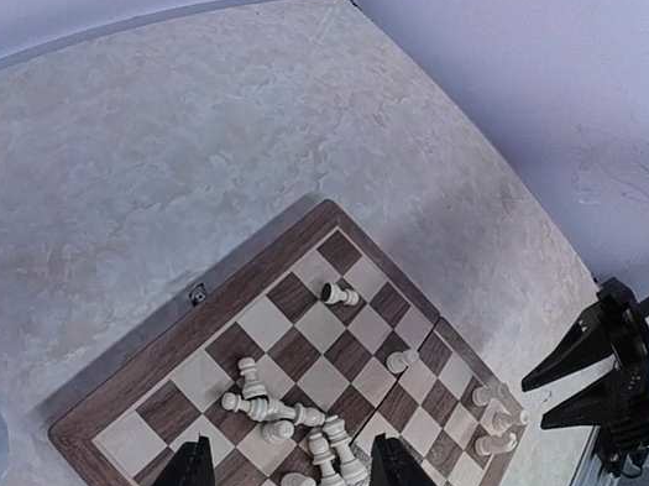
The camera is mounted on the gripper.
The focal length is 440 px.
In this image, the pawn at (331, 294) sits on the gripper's right.
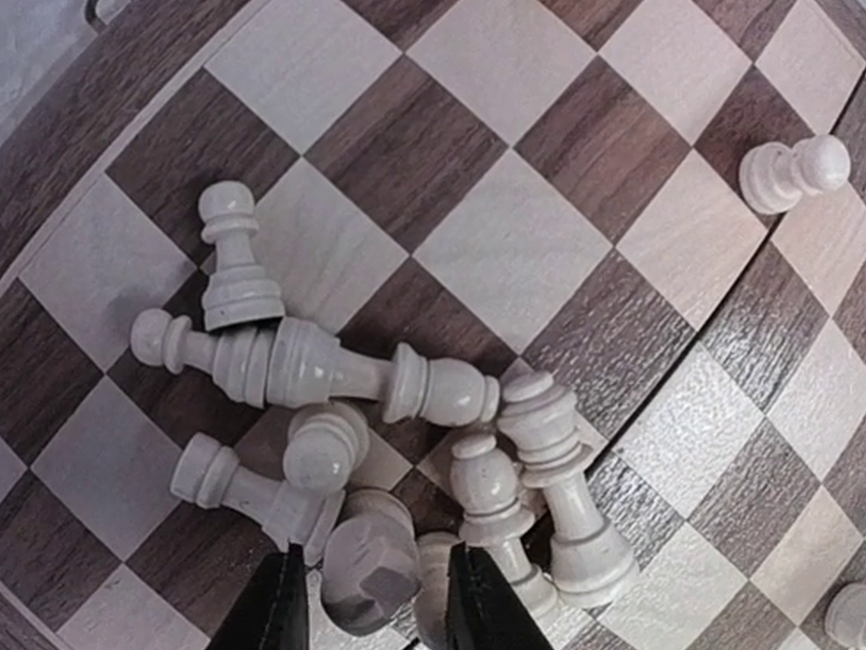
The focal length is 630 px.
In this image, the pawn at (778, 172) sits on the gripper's right.
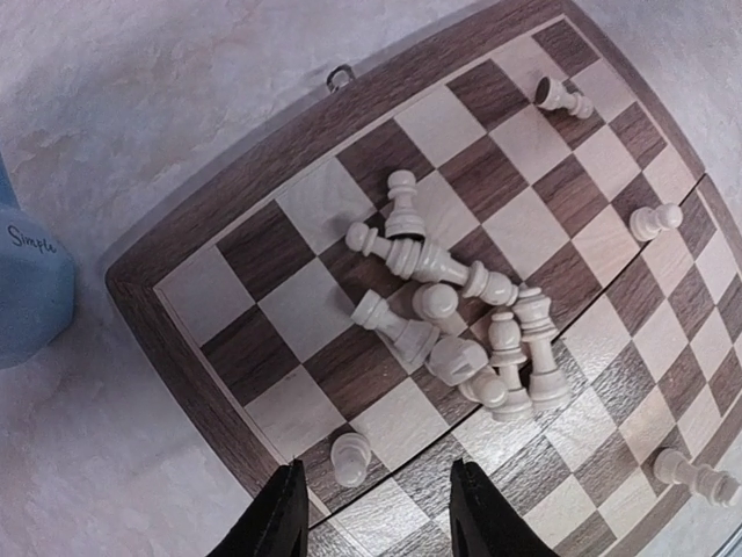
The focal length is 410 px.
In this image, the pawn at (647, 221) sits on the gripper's right.
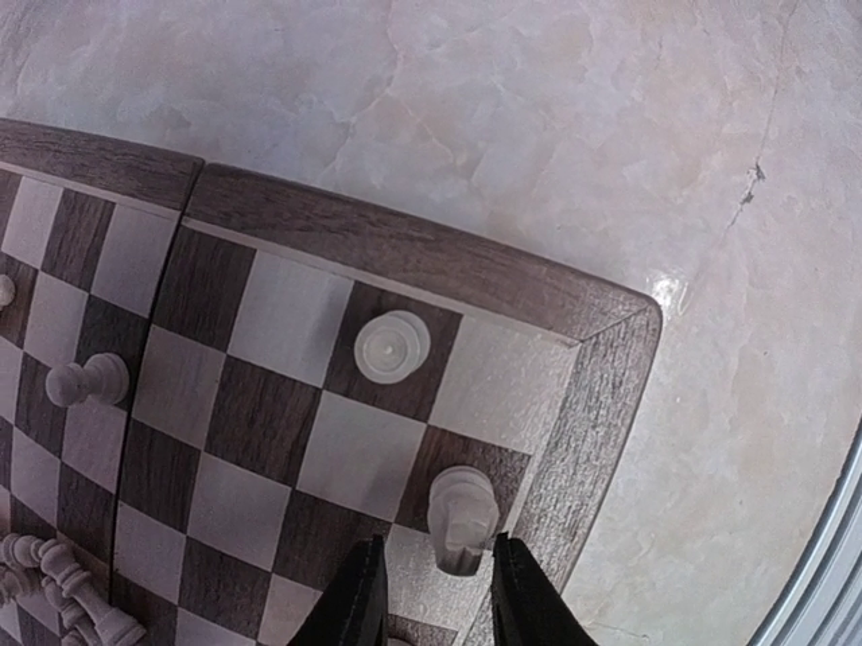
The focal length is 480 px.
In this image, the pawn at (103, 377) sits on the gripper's left.
